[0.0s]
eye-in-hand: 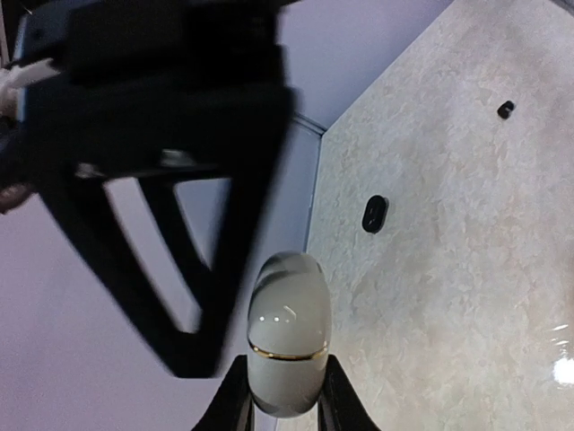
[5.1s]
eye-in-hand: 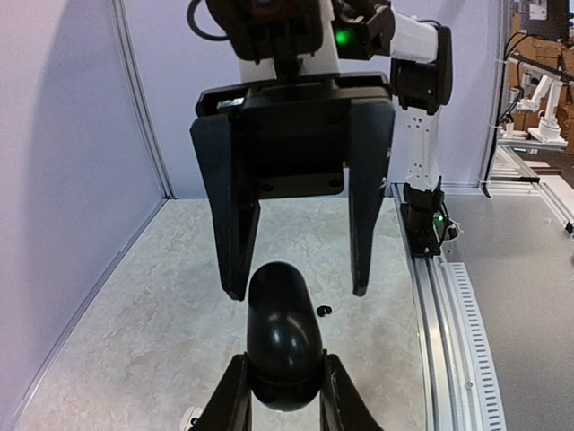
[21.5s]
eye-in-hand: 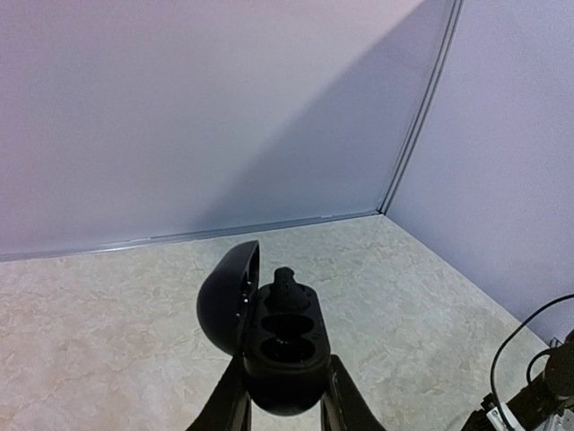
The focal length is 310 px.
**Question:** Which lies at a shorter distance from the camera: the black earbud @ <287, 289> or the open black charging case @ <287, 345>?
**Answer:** the open black charging case

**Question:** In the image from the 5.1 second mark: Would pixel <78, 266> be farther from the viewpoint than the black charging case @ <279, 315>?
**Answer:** yep

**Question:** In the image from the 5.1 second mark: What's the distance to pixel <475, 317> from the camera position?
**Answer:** 0.461 metres

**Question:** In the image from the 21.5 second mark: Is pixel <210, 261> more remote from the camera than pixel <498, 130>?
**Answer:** nope

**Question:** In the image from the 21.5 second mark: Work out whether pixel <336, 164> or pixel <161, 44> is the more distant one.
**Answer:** pixel <336, 164>

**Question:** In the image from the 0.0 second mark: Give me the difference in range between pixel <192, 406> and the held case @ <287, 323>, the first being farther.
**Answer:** 0.426 metres

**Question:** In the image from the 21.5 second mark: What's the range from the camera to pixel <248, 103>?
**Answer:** 0.561 metres

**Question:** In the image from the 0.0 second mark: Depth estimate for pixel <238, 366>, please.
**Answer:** 0.083 metres

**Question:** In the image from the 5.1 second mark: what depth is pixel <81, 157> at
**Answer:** 0.627 metres

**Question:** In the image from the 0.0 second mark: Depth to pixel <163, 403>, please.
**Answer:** 0.475 metres

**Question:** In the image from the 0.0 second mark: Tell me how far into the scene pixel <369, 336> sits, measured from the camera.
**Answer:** 0.416 metres

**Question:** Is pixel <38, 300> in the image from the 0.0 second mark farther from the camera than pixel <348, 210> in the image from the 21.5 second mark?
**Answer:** nope

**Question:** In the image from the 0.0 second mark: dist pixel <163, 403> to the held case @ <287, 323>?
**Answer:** 0.577 metres

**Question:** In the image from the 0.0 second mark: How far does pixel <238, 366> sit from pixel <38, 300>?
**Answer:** 0.595 metres

